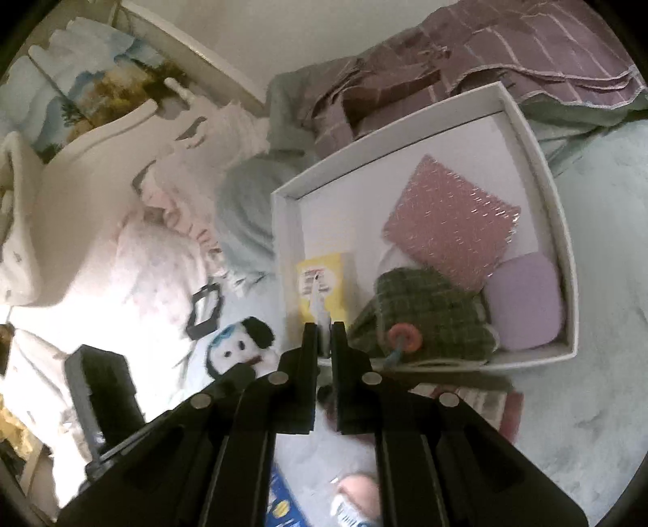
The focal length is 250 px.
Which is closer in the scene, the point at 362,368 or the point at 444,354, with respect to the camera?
the point at 362,368

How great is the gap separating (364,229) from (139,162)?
2.922 ft

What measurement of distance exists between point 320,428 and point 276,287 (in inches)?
9.72

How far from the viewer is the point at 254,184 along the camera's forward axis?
1.154 feet

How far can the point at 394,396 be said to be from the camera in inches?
2.70

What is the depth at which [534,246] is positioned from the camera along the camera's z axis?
0.428 ft

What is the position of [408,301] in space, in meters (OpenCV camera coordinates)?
(0.060, 0.024, 0.163)

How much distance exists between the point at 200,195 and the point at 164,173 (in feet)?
0.489

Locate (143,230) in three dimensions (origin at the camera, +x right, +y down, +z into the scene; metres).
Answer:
(-0.550, -0.111, 0.617)

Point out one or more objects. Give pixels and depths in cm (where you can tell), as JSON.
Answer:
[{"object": "box", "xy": [527, 136]}, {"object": "yellow leaflet", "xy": [324, 280], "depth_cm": 24.9}, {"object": "pink sparkly pouch", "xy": [450, 223], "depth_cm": 16.4}, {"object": "thin white packet", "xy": [318, 302]}, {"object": "green plaid pouch", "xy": [421, 312], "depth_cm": 15.7}, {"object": "dark red bottle", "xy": [478, 401], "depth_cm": 10.3}]

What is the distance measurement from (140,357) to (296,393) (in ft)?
1.979

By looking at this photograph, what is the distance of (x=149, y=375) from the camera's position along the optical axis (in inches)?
17.41

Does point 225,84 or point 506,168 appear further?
point 225,84

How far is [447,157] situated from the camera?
0.587ft

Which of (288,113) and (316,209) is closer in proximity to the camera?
(316,209)

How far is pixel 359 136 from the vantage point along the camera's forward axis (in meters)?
0.230

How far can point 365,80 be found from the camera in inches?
16.77

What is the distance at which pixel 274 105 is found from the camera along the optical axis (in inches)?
22.71
